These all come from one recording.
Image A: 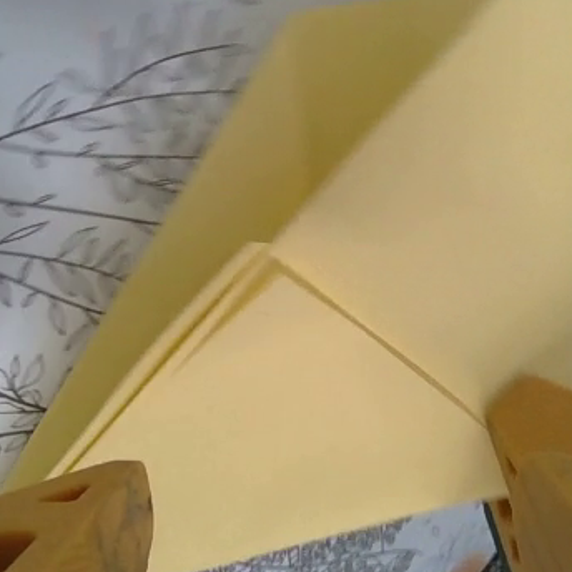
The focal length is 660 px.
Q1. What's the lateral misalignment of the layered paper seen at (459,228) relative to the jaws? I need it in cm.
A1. right 2.6

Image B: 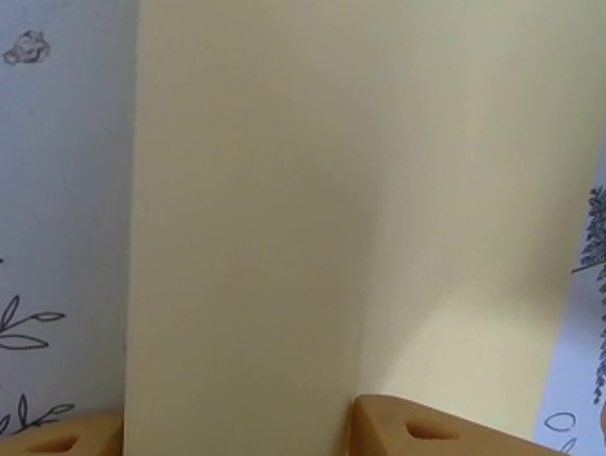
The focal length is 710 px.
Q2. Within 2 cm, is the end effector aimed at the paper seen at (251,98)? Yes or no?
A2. no

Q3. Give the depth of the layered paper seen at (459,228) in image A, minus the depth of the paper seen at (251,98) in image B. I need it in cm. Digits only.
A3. 5.5

